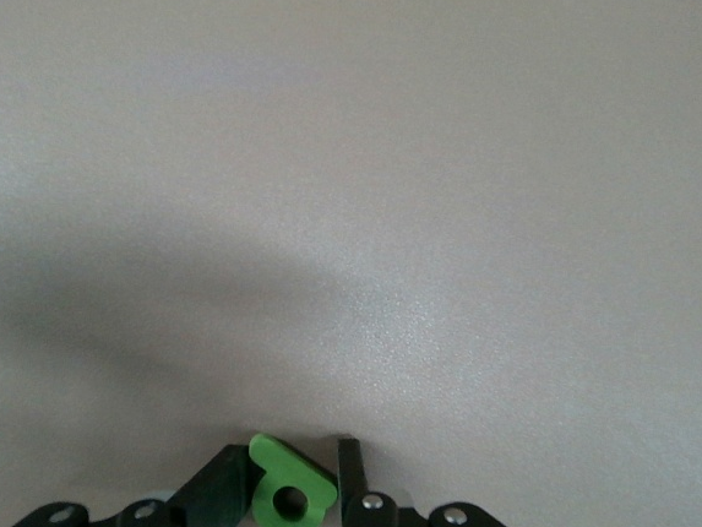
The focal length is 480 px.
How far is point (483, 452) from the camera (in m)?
0.163
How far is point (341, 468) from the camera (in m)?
0.136
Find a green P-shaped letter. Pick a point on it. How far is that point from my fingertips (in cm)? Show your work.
Where the fingertips would meet: at (288, 465), depth ~ 16.4 cm
Green P-shaped letter: at (288, 522), depth ~ 14.8 cm
Ahead = object depth - fingertip depth = 14.8 - 16.4 = -1.6 cm
Right of the fingertips ~ 0.1 cm
Down from the fingertips ~ 1.3 cm
Total distance = sqrt(ahead**2 + right**2 + down**2) = sqrt((-1.6)**2 + 0.1**2 + 1.3**2) = 2.1 cm
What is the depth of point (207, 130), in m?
0.157
